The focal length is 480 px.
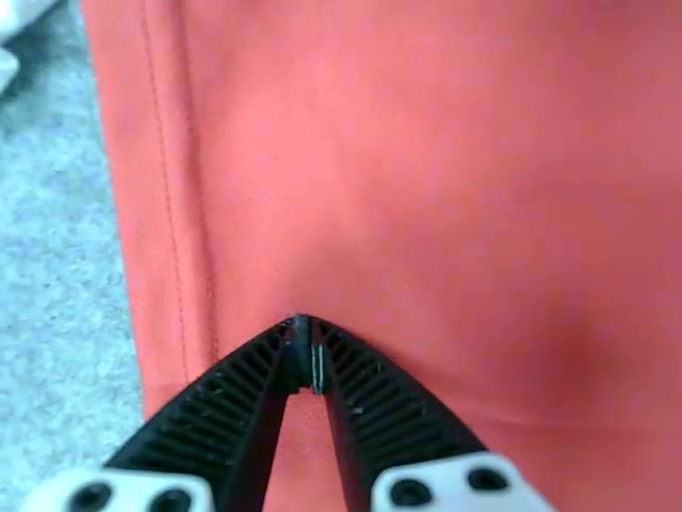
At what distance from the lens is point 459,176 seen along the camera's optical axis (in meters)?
0.111

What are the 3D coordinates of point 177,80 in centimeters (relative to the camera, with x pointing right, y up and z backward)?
(-3.3, 3.7, -10.6)

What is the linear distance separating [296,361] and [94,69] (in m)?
0.080

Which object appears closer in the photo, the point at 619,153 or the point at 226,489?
the point at 226,489

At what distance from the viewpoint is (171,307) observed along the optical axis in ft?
0.390

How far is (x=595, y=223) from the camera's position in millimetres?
112

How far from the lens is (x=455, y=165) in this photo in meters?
0.110

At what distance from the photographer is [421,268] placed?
0.117 metres

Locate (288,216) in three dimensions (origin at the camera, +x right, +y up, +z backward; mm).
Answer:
(-9, 8, -115)

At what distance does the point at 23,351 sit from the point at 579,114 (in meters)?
0.145

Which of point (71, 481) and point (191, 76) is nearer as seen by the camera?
point (71, 481)

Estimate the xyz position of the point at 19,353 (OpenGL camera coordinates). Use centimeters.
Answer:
(-8.0, -2.7, -12.6)

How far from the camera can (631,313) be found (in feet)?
0.380

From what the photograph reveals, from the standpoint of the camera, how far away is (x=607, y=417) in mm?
123

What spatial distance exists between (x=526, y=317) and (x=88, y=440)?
11.9cm

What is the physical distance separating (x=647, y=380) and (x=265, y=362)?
93 millimetres

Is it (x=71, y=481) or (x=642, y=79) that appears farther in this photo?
(x=642, y=79)

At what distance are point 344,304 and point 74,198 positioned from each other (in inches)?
2.74

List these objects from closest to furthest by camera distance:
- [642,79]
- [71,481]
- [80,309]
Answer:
[71,481]
[642,79]
[80,309]

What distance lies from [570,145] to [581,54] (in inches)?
0.73

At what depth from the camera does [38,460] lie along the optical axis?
133 mm

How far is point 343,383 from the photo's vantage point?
4.00 inches

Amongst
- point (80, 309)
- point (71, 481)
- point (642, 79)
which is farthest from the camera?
point (80, 309)
